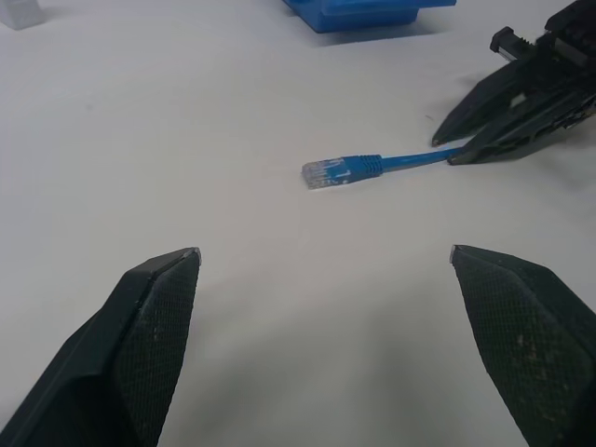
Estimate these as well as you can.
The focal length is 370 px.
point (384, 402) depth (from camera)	0.117 m.
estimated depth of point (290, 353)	0.123 m.
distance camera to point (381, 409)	0.116 m.
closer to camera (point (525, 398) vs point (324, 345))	Point (525, 398).
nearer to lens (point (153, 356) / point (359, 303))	Point (153, 356).
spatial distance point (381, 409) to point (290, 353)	0.034 m.
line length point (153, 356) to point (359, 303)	0.089 m.
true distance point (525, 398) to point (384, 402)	0.056 m.
